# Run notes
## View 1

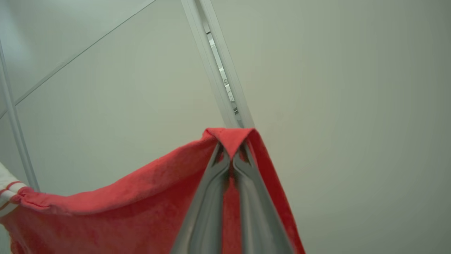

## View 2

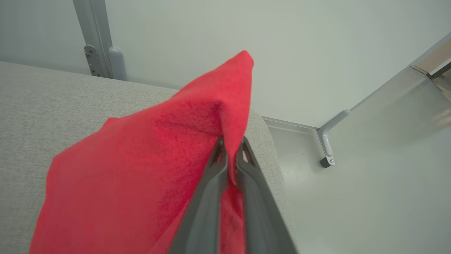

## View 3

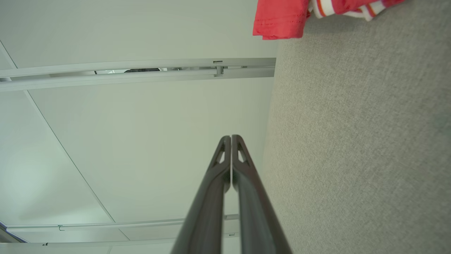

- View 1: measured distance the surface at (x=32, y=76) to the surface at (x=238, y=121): 97.7 centimetres.
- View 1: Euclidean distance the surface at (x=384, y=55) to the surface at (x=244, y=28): 35.6 centimetres.
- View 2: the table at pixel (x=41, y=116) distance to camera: 23.1 centimetres.
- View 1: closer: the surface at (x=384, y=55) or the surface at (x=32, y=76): The surface at (x=384, y=55).
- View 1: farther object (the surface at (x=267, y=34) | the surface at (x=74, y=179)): The surface at (x=74, y=179).
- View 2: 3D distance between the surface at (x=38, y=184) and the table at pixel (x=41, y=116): 10.0 centimetres.
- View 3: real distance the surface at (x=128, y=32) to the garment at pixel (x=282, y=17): 62.0 centimetres.
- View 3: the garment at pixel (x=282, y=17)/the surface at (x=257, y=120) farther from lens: The surface at (x=257, y=120).
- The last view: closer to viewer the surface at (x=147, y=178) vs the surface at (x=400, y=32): The surface at (x=400, y=32).
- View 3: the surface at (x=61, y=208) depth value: 107.6 centimetres.
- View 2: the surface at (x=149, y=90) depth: 33.5 centimetres.
